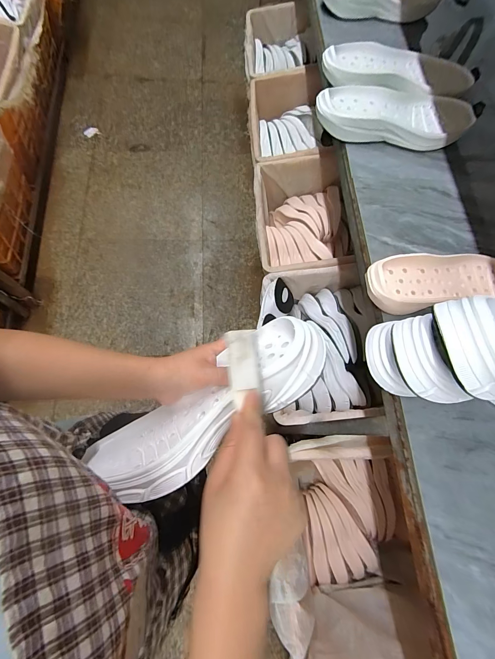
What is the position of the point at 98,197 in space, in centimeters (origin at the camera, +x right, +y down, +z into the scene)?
(-80.6, -71.5, 159.6)

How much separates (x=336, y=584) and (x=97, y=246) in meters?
1.701

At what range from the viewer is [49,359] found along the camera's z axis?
31.6 centimetres

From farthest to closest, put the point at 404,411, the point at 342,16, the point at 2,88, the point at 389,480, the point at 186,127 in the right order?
the point at 186,127
the point at 2,88
the point at 389,480
the point at 342,16
the point at 404,411

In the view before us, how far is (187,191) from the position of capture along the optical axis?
1631 millimetres

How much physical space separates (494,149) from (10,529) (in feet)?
2.772

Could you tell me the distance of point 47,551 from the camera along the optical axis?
164mm

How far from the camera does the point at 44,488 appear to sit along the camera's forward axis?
0.178 meters

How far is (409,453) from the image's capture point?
1.249ft

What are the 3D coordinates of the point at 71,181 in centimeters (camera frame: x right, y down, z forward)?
(-94.6, -79.9, 159.2)

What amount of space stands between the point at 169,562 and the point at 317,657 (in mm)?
616

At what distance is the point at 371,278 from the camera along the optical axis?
16.33 inches

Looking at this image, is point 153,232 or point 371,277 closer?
point 371,277

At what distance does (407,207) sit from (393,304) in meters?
0.211

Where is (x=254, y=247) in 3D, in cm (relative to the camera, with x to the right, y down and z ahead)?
(3.7, -42.6, 153.6)

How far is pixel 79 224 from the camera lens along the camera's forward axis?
1.525m

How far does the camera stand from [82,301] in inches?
54.70

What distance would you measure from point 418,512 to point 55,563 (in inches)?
15.17

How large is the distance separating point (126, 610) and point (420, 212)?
615 mm

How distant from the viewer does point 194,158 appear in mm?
1696

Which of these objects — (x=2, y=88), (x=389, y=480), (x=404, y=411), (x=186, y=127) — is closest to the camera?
(x=404, y=411)

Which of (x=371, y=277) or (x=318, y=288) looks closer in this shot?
(x=371, y=277)

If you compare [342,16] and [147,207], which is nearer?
[342,16]
